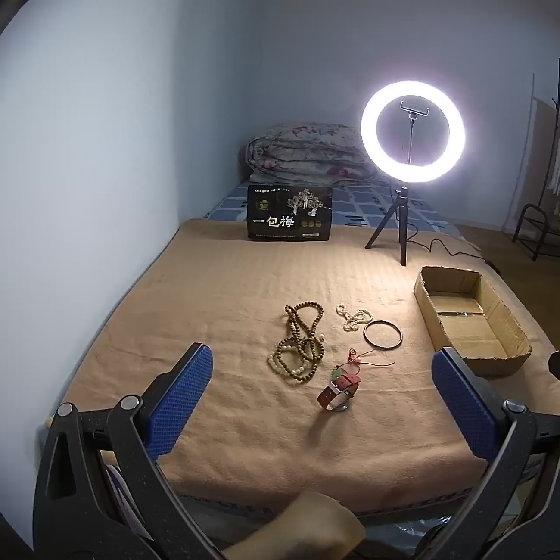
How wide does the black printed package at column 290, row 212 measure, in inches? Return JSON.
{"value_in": 6.1}
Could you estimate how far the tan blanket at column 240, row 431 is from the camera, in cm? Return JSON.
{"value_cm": 28.6}
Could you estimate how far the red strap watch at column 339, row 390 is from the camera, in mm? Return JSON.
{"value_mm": 301}
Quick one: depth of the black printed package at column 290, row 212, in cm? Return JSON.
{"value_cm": 71.1}
